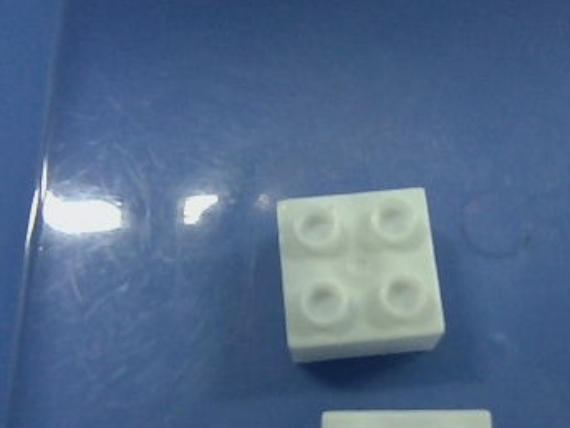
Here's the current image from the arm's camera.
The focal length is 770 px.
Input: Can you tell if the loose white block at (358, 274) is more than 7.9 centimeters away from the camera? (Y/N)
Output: Y
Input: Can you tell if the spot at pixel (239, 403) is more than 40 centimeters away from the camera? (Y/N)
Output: N
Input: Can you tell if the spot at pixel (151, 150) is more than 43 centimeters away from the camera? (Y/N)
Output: N
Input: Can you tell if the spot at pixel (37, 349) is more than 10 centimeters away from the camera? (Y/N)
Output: Y
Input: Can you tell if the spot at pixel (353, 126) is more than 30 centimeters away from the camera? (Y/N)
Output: N
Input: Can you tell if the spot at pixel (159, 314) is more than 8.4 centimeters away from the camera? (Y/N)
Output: Y
